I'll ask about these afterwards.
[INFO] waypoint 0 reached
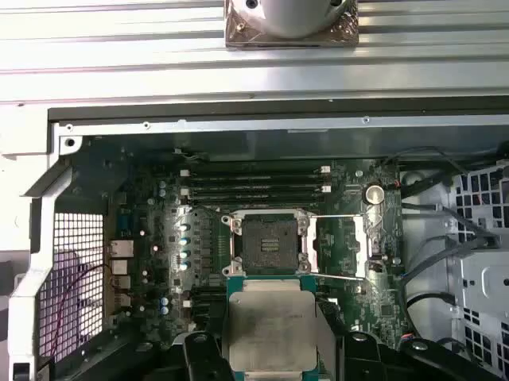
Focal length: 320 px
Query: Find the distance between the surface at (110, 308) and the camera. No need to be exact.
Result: About 31 cm.
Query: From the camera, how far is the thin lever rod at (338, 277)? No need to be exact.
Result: Its depth is about 33 cm.
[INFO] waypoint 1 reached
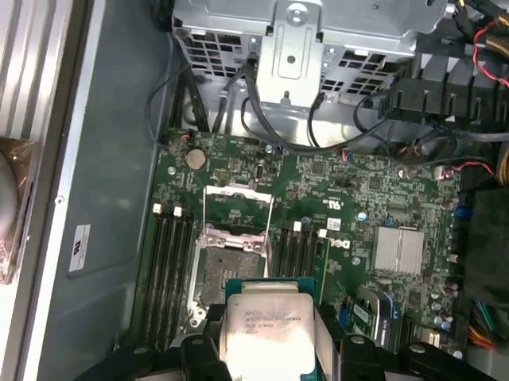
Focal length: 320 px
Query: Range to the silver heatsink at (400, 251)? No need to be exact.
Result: It's about 30 cm away.
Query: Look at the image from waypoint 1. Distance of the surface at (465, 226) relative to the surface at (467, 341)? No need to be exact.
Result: Somewhere around 10 cm.
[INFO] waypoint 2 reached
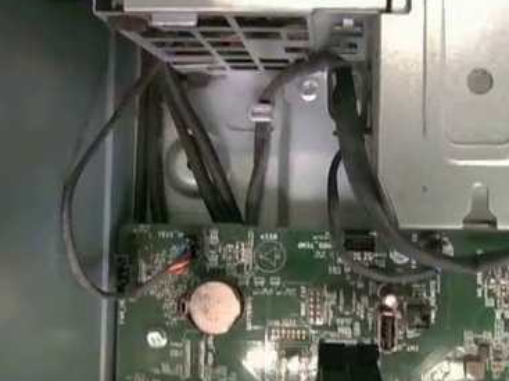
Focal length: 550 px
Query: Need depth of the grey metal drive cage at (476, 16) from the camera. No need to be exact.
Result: 13 cm from the camera.
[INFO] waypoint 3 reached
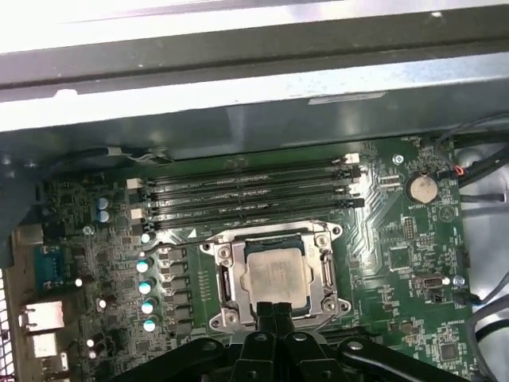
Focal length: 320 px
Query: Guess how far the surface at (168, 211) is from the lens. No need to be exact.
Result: I'd estimate 22 cm.
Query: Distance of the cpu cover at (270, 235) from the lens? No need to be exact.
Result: It's about 22 cm away.
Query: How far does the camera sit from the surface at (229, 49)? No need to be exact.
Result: Maybe 8 cm.
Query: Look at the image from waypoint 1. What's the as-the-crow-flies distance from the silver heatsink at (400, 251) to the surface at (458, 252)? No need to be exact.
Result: That's roughly 6 cm.
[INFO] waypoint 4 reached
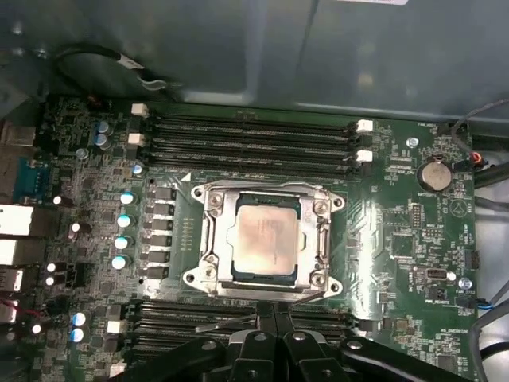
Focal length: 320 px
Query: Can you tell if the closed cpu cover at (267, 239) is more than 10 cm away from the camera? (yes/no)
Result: yes
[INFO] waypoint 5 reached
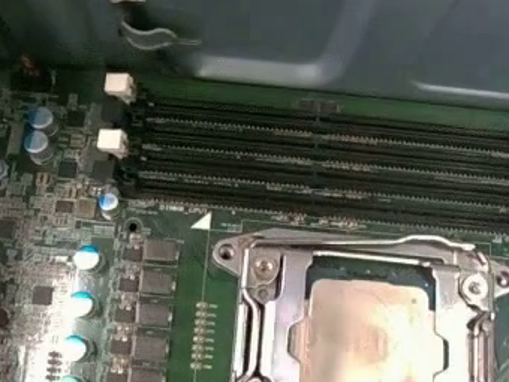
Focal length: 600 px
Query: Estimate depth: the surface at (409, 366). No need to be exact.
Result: Roughly 18 cm from the viewpoint.
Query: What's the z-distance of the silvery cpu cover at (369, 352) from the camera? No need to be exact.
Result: Maybe 18 cm.
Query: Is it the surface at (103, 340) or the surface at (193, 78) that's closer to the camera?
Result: The surface at (103, 340) is nearer the lens.
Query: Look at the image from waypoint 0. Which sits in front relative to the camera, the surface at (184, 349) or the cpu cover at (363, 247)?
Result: Closer: the surface at (184, 349)
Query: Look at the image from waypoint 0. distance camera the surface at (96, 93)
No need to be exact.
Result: Maybe 38 cm.
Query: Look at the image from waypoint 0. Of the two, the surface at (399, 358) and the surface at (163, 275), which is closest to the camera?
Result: The surface at (399, 358), I think.
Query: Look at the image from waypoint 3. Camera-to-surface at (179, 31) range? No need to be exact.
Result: It's 8 cm away.
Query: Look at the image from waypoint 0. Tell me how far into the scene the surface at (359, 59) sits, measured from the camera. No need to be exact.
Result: Looks like 38 cm.
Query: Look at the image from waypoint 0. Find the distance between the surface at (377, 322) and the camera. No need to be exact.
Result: The depth is 33 cm.
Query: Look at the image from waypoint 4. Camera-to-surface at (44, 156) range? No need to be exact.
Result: I'd estimate 21 cm.
